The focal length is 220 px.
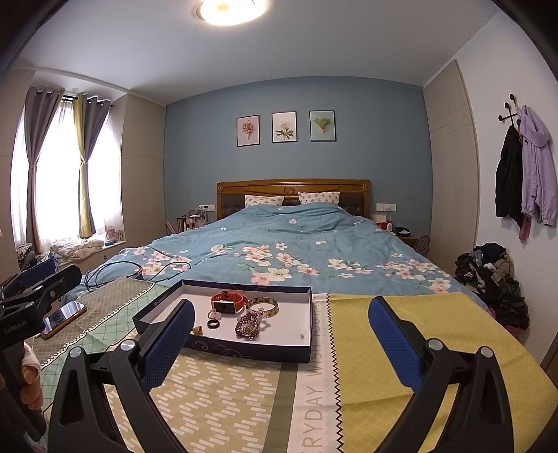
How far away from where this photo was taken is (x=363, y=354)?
0.263m

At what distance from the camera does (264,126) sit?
2.343m

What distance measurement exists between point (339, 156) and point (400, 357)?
2.509 metres

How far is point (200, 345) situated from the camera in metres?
0.274

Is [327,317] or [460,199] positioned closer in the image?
[327,317]

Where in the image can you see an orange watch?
(228,301)

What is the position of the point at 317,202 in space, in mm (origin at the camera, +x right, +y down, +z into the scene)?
(378, -389, 2128)

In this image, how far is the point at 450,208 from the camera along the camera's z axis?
172.7 cm

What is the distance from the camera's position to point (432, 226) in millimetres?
2168

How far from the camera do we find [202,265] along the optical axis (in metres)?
0.768

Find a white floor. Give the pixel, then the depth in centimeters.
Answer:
(285, 326), 34.8 centimeters

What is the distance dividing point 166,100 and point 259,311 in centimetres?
334.2

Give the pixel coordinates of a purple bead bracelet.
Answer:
(248, 324)

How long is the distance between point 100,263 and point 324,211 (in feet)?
8.038

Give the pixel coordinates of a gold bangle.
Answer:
[266,304]

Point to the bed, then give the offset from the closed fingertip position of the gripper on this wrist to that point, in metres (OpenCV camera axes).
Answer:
(296, 251), offset (0.082, 0.013, 0.930)

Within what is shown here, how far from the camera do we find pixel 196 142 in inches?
99.96

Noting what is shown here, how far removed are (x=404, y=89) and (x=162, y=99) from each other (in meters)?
3.317

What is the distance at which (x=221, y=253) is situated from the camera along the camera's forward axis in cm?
90.9

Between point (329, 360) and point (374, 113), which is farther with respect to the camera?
point (374, 113)

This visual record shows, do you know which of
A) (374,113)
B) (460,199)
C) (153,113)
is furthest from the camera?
(153,113)

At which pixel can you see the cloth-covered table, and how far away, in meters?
(361,348), 0.276 meters

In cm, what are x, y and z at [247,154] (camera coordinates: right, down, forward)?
(-40.1, -106.0, 245.9)
